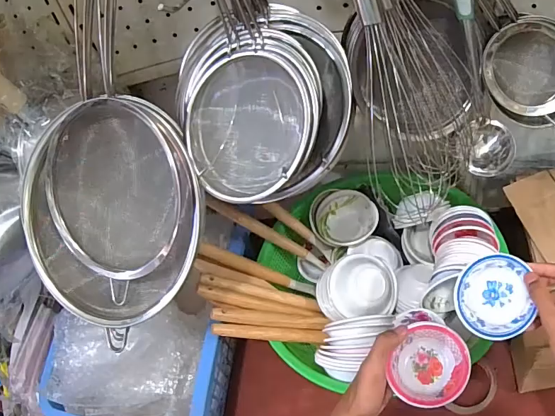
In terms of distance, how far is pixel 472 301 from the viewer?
411mm

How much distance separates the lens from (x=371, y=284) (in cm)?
51.6

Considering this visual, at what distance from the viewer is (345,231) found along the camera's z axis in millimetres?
680

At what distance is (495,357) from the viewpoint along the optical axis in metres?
0.56

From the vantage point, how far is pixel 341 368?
0.49 m

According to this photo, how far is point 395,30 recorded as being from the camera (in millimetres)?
433

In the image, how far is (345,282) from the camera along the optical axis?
51.4 cm

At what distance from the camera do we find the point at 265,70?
360mm

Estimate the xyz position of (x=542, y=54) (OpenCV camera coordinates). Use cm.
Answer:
(25.2, -17.1, 36.6)

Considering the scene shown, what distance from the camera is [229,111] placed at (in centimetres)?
38.6
